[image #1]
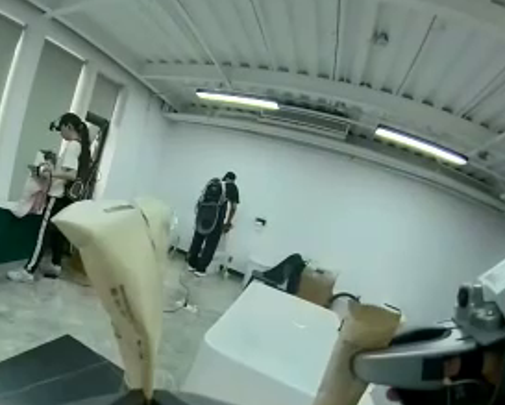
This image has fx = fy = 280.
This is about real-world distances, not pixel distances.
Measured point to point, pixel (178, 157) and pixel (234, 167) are 1.1m apart.
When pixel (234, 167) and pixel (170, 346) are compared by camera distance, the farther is pixel (234, 167).
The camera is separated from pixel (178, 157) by 5.1m.
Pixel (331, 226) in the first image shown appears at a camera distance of 4.6m.
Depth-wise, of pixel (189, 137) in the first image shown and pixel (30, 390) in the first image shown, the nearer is pixel (30, 390) in the first image shown.
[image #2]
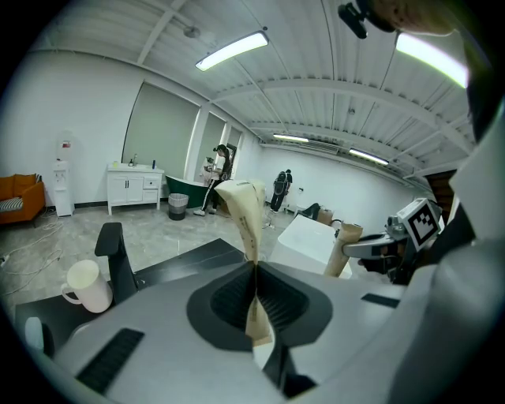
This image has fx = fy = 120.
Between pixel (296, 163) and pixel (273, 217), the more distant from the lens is pixel (296, 163).
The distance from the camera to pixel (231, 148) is 4.0m.
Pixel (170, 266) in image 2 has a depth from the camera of 0.3m.
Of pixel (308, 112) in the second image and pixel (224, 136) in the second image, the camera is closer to pixel (308, 112) in the second image.
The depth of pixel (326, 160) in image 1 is 4.7m.
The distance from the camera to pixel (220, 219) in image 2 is 2.5m.
